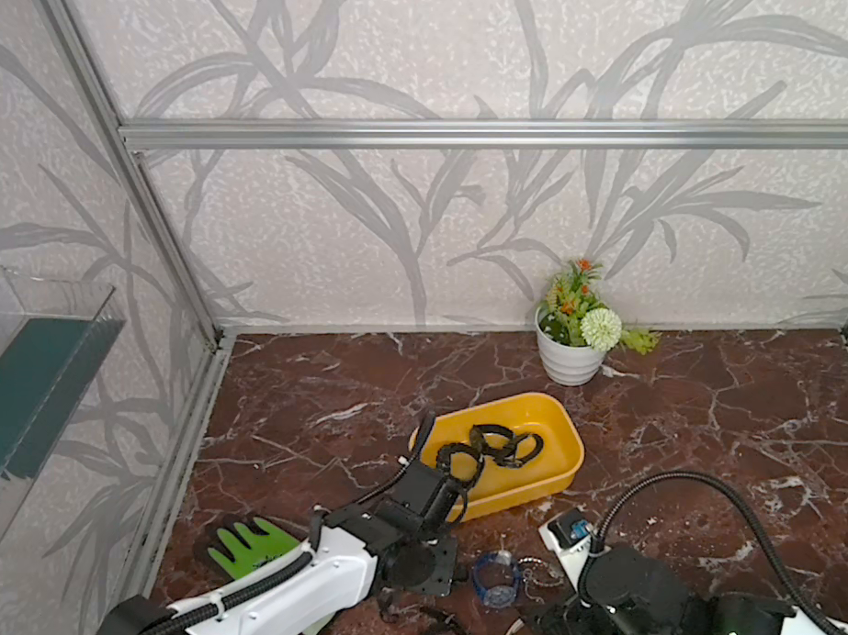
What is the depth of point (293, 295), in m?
1.214
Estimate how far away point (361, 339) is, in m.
1.223
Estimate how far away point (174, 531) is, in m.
0.984
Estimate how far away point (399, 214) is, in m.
1.087
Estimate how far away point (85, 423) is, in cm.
92.6
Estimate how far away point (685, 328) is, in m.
1.253
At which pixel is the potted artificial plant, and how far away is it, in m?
(574, 329), 1.040 m
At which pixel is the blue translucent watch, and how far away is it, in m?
(499, 580), 0.937 m
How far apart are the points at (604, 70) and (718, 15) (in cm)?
15.5
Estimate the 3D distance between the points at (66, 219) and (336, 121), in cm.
37.7
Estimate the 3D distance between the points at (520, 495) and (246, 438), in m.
0.462
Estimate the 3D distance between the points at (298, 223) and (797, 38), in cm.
77.2
